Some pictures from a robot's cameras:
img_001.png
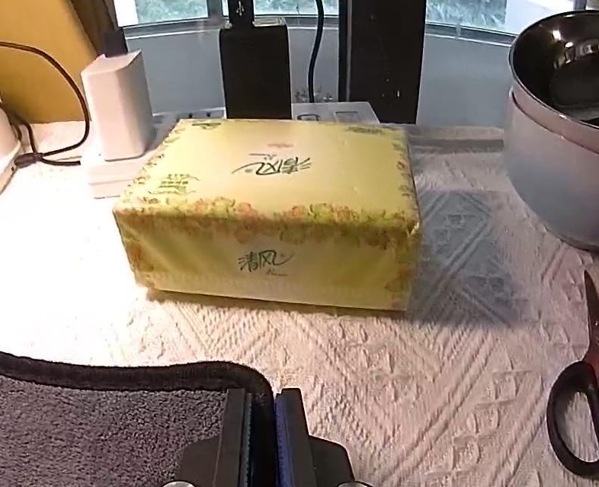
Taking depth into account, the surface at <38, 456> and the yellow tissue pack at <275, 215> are 124 mm apart.
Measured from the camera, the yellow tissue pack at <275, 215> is 173 mm away.
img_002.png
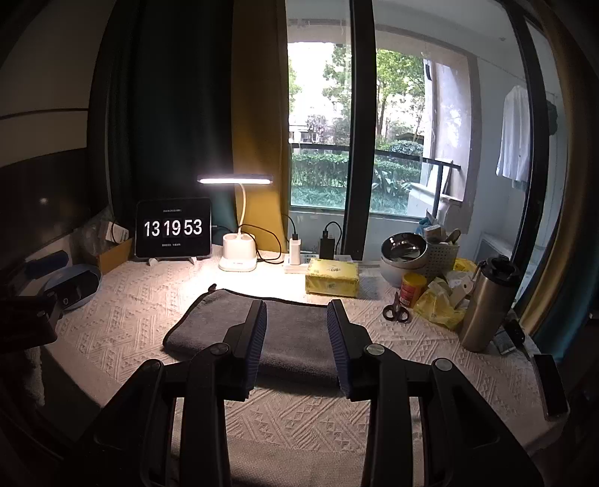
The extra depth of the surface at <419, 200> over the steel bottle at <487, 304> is 2006 mm.
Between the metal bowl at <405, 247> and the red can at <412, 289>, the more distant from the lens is the metal bowl.
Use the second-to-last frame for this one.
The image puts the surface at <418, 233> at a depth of 170 mm.
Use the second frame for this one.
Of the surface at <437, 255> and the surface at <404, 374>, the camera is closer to the surface at <404, 374>.
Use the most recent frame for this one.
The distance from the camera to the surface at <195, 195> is 652 mm.
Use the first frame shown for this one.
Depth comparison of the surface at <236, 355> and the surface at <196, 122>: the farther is the surface at <196, 122>.
